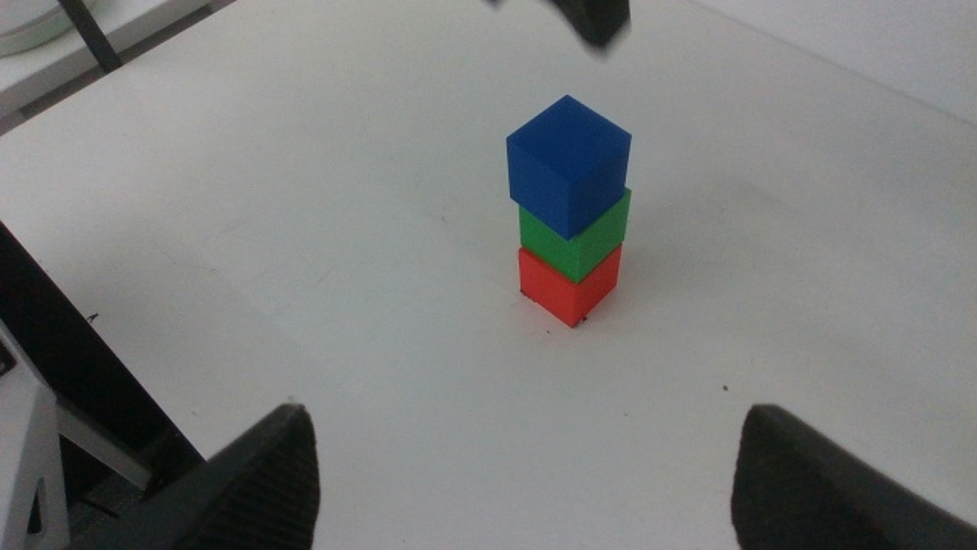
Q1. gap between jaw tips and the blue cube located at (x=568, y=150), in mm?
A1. 274 mm.

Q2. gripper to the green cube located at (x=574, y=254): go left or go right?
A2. Right.

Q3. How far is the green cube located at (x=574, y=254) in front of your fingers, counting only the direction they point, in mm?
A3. 295 mm.

